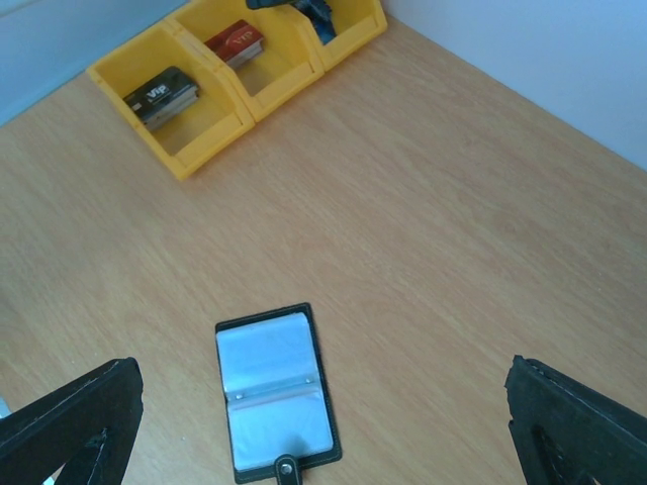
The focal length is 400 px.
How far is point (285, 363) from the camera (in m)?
0.408
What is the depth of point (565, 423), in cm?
7.2
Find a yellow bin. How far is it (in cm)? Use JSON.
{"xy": [216, 125], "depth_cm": 48.1}
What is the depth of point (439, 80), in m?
0.552
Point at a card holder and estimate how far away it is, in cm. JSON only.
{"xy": [275, 386], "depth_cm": 40.0}
